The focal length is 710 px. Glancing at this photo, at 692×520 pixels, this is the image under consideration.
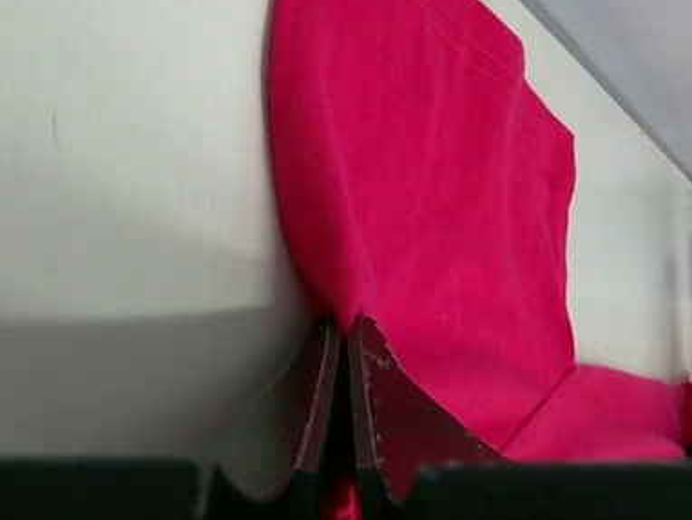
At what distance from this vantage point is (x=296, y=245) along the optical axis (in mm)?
152

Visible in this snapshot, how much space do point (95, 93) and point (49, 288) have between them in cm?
3.3

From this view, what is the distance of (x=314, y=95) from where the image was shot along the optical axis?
6.00 inches

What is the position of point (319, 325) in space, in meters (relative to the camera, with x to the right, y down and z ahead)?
(-0.005, 0.012, 0.137)

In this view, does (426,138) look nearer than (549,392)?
Yes

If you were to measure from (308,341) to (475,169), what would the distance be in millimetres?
112

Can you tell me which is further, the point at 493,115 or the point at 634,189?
the point at 634,189

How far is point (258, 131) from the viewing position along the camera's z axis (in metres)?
0.146

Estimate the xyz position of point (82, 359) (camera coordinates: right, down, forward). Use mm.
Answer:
(-41, 15, 110)

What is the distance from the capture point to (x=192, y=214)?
13.0 centimetres

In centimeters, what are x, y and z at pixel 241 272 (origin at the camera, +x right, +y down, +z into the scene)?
(-2.0, 0.2, 14.0)

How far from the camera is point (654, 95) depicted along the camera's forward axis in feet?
1.662

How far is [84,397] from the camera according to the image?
0.109 meters

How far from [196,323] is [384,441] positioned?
0.056m

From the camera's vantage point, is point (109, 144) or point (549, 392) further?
point (549, 392)

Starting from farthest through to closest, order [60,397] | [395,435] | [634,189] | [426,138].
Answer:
[634,189] > [426,138] > [60,397] > [395,435]

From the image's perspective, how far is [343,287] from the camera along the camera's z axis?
15.3 cm

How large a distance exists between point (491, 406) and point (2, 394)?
15.9 centimetres

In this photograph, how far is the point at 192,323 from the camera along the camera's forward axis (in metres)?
0.128

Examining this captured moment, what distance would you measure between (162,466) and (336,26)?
145 millimetres

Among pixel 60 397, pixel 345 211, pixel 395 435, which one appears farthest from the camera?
pixel 345 211

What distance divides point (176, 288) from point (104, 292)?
15mm

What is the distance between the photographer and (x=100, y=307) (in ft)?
0.372
